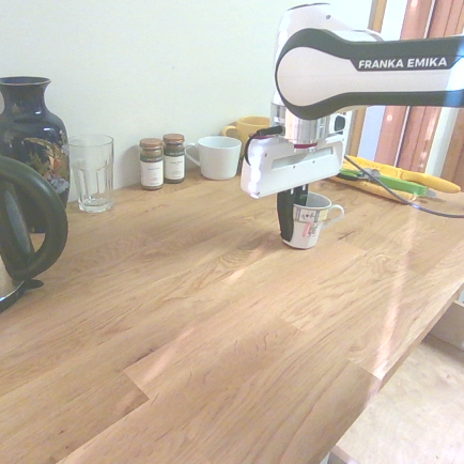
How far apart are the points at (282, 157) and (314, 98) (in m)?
0.162
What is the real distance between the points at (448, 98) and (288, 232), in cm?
35.3
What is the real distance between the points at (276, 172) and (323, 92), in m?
0.180
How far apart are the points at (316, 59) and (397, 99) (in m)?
0.093
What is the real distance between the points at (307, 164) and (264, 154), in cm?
9.7
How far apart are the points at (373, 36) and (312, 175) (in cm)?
22.8
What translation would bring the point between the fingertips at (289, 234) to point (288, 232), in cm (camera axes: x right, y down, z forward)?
-0.4, -0.5, -1.6
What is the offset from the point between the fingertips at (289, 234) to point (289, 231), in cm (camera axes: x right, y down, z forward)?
-0.3, -0.7, -1.9
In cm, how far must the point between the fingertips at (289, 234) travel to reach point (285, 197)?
8.0
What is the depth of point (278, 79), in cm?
47.3
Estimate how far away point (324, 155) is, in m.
0.660
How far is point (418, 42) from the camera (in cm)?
37.7
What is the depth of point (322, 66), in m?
0.433
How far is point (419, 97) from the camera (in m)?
0.387
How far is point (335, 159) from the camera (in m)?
0.680
